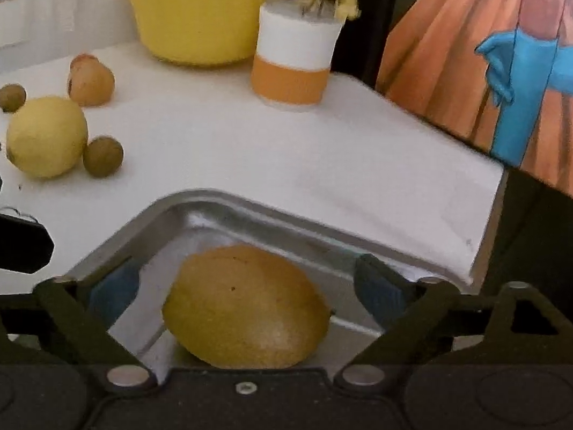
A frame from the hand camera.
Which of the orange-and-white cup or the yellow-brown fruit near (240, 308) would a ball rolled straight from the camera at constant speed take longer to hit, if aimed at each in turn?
The orange-and-white cup
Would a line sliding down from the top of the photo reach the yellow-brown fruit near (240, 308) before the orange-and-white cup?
No
